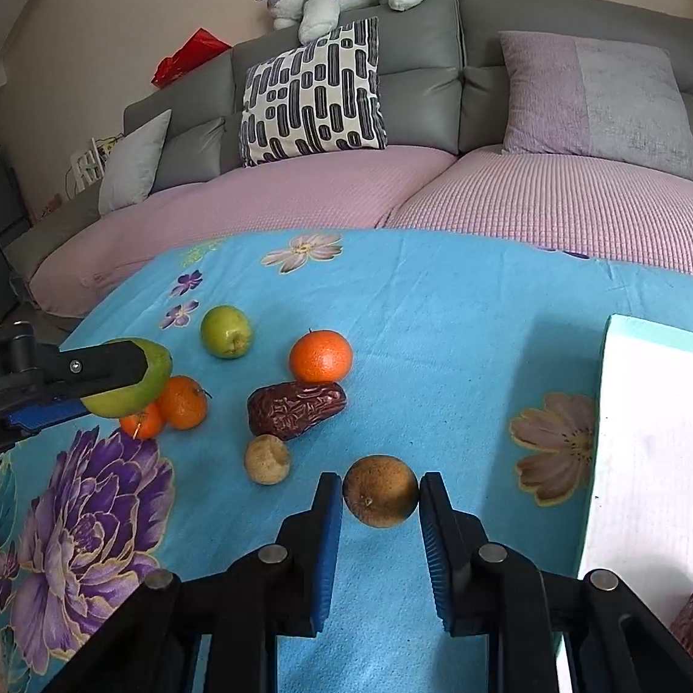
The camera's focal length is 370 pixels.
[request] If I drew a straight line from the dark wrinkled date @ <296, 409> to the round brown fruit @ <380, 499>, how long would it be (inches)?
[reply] 3.7 in
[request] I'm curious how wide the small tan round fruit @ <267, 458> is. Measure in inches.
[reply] 0.9 in
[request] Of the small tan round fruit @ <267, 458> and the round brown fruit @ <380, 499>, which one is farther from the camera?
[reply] The small tan round fruit
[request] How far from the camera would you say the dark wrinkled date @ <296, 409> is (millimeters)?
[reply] 193 mm
